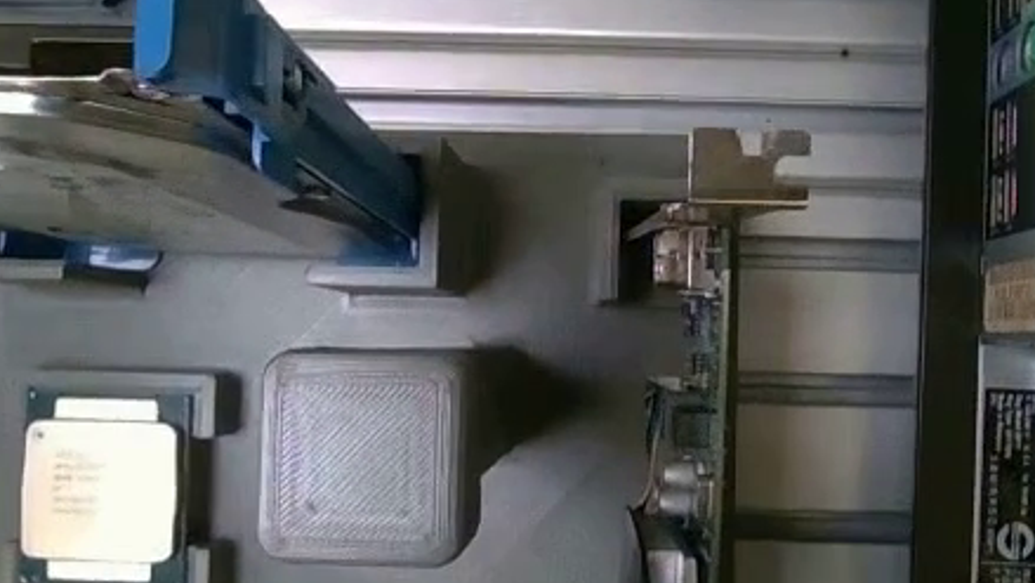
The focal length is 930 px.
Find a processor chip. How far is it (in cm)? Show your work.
Location: (97, 475)
Endpoints: (22, 488), (177, 494)
Size in pixels = √((177 − 22)² + (494 − 488)²) = 155 px
Real size ≈ 4.3 cm
Distance from the camera = focal length × real size ÷ size in pixels = 930 × 4.3 ÷ 155 = 25.8 cm
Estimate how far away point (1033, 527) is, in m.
0.247
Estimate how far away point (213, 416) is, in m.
0.254
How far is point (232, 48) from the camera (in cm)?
11.6
